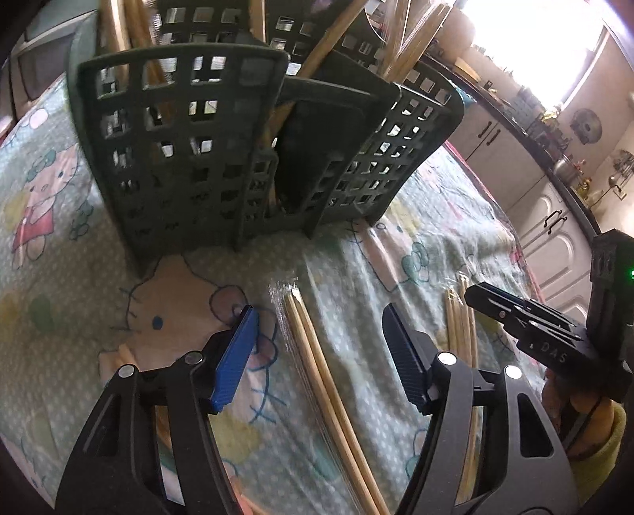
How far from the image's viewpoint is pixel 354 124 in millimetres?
93

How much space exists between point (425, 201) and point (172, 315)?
0.822ft

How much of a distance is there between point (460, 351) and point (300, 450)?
0.14 metres

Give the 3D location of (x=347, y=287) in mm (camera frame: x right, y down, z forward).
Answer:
(19, 21, 147)

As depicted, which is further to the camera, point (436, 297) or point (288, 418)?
point (436, 297)

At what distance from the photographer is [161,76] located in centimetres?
7.3

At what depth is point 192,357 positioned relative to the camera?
2.88 inches

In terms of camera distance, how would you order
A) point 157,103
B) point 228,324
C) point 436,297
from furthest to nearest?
1. point 436,297
2. point 228,324
3. point 157,103

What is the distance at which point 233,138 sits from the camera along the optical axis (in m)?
0.07

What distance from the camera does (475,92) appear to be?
2.884 feet

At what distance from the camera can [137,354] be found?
8.4 cm

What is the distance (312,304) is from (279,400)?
5.5 cm

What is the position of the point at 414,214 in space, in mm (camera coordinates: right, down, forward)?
(93, -36, 218)

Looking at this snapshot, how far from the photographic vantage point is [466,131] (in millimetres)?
1045

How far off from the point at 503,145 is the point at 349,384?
147.8 cm

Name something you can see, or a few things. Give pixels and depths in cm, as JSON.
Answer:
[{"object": "plastic caddy", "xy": [222, 159], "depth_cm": 8.1}]

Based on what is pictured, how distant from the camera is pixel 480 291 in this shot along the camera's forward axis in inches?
6.39

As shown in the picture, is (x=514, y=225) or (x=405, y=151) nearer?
(x=405, y=151)
